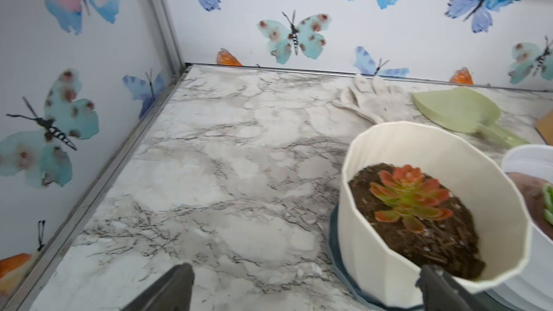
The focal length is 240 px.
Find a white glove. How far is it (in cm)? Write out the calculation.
Position in the image: (377, 101)
Edge pixels: (348, 87), (412, 116)
Apparent span = sqrt((412 - 348)^2 + (116 - 87)^2) = 70 px
Real span: about 12.9 cm
Depth = focal length * real span / apparent span = 240 * 12.9 / 70 = 44.2 cm
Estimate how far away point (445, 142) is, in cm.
23.1
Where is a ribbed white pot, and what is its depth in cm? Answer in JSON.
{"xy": [399, 143], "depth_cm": 25.2}
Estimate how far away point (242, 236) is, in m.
0.279
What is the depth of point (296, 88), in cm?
49.0
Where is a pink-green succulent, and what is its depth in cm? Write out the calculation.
Position in the image: (411, 194)
Edge pixels: (405, 165), (416, 232)
Apparent span = sqrt((416 - 405)^2 + (232 - 165)^2) = 68 px
Real span: about 5.5 cm
Depth = focal length * real span / apparent span = 240 * 5.5 / 68 = 19.4 cm
